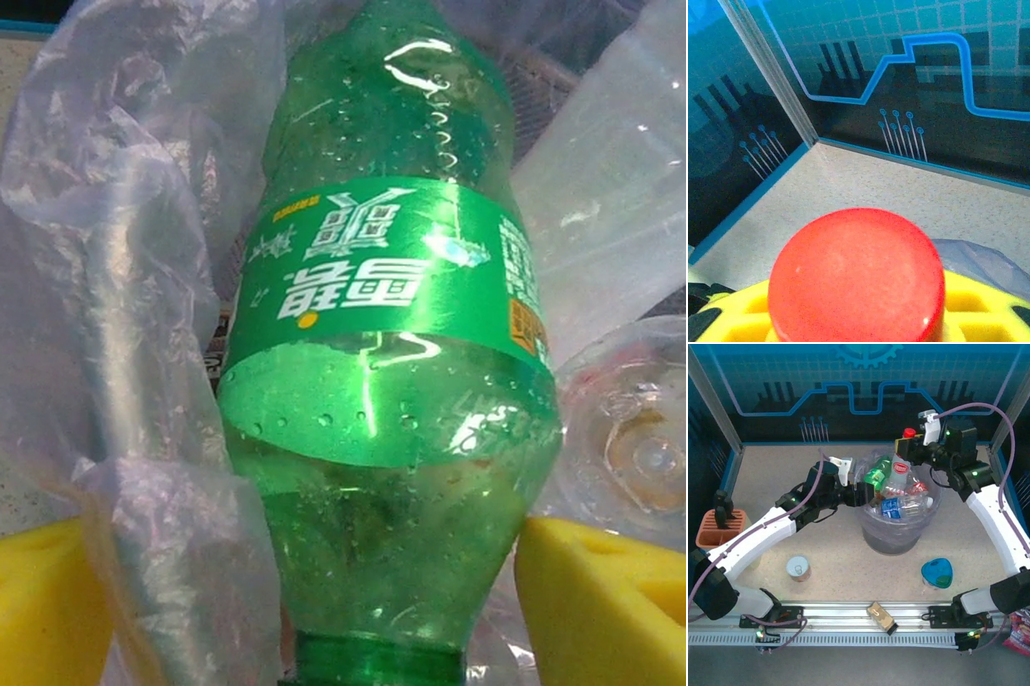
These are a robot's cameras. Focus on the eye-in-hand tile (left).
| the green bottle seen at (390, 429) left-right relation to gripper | right |
